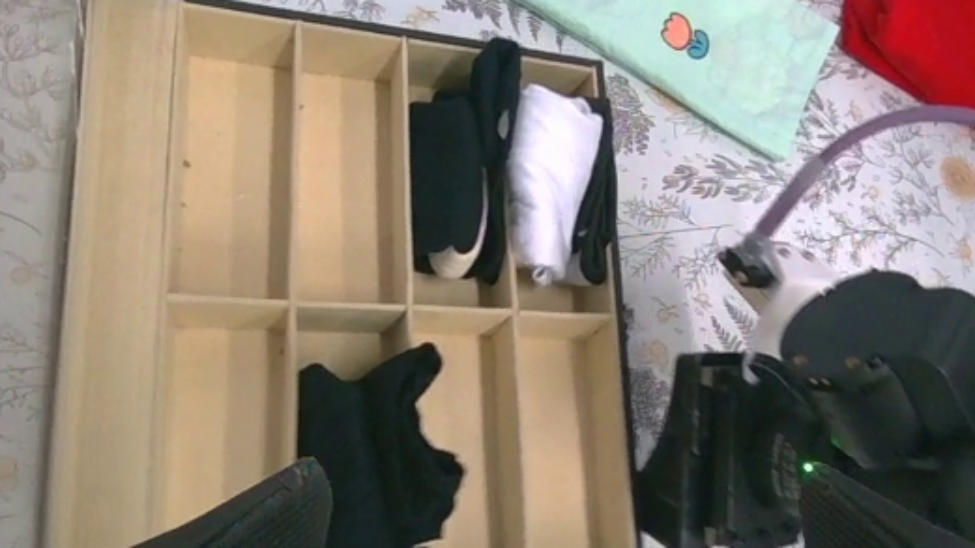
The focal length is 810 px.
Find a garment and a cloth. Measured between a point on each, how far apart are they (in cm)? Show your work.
Garment: pixel (560, 126), depth ≈ 44.6 cm
Cloth: pixel (957, 23), depth ≈ 66.7 cm
Offset across the image ≈ 36.2 cm
Depth offset = 66.7 − 44.6 = 22.1 cm
Distance = √(offset across the image² + depth offset²) = √(36.2² + 22.1²) = 42.4 cm
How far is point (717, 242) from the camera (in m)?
0.558
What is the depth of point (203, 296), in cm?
38.8
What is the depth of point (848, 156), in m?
0.622
